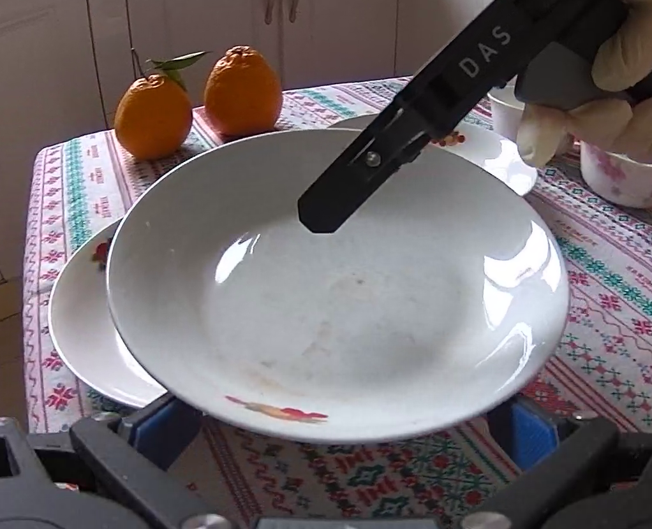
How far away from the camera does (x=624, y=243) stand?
320mm

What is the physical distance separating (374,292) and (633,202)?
0.984ft

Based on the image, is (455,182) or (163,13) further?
(163,13)

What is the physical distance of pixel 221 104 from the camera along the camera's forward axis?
444mm

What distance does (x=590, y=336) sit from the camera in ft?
0.792

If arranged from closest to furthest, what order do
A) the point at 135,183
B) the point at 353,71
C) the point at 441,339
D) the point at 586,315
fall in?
the point at 441,339 → the point at 586,315 → the point at 135,183 → the point at 353,71

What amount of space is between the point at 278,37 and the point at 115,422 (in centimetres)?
118.6

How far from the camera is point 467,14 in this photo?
1044 mm

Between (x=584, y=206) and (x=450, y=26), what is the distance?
3.098 ft

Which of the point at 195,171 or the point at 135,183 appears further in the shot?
the point at 135,183

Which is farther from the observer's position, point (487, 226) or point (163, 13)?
point (163, 13)

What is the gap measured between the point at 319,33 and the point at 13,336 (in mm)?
1125

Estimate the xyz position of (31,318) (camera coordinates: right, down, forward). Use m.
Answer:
(-0.185, 0.033, 0.255)

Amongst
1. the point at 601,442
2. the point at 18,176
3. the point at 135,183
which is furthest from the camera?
the point at 18,176

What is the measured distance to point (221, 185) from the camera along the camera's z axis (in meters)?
0.213

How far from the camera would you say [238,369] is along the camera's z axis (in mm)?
156

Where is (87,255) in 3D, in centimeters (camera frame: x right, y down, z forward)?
(-14.2, -0.6, 25.9)

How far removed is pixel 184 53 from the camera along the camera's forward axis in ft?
3.315

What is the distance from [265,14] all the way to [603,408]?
1.141m

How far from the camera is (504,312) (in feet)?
0.557

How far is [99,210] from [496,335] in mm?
324

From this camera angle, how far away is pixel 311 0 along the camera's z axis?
1098 millimetres

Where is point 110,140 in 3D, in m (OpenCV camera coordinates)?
(-0.245, -0.141, 0.487)
